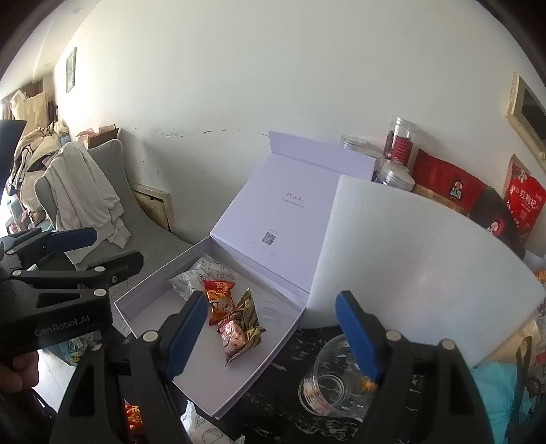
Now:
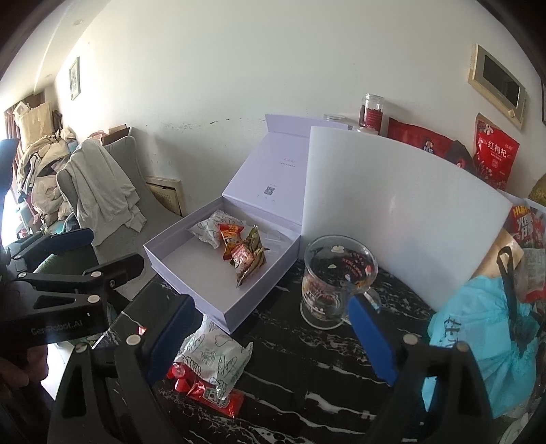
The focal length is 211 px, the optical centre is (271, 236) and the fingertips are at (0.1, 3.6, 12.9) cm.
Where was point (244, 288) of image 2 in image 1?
[234, 371]
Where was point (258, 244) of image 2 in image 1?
[252, 317]
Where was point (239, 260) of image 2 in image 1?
[228, 338]
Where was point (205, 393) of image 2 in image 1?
out of view
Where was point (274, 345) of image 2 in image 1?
[267, 433]
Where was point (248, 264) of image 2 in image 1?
[239, 346]
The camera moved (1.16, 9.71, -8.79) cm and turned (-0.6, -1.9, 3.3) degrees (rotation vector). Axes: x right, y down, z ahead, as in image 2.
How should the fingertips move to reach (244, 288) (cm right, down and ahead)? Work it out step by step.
In image 1: (234, 371)
Lens distortion: too large to triangulate
Depth by eye ≈ 34.8 cm
Right of the camera ≈ -4.5 cm
Down from the camera ≈ 8.8 cm
Offset = (right, down, depth) − fingertips = (-4.5, 8.8, 34.8) − (0.1, 3.6, 12.9) = (-4.6, 5.2, 21.9) cm
Between the fingers? no
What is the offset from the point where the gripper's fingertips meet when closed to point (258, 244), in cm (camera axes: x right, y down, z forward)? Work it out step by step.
In image 1: (252, 317)
Lens distortion: small
Corrected for the turn = (252, 317) rotated by (0.6, 1.9, -3.3) degrees = (264, 315)
Disparity in y = 315 − 244 = 71 px
Pixels from centre = 315 − 236 = 79 px
Depth = (focal length × move down − pixels from centre × move ahead) / disparity = (211 × 9.71 − 79 × (-8.79)) / 71 = (2048.81 − (-694.41)) / 71 = 2743.22 / 71 = 38.6 cm
Right of the camera = (x − centre x) × depth / focal length = (258 − 271) × 38.6 / 211 = -2.4 cm
Down from the camera = (y − centre y) × depth / focal length = (244 − 236) × 38.6 / 211 = 1.5 cm
Offset = (right, down, depth) − fingertips = (-2.4, 1.5, 38.6) − (0.1, 3.6, 12.9) = (-2.5, -2.1, 25.7) cm
Between the fingers? no
